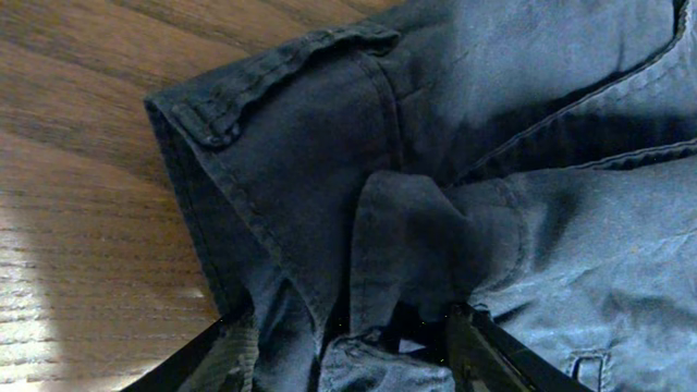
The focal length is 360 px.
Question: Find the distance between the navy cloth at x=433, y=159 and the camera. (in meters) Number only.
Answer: 0.108

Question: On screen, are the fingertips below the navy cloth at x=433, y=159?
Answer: yes

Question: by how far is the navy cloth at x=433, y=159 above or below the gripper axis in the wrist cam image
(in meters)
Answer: up: 0.035

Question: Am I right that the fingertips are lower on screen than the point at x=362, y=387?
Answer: no

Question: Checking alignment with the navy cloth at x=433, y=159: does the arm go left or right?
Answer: right

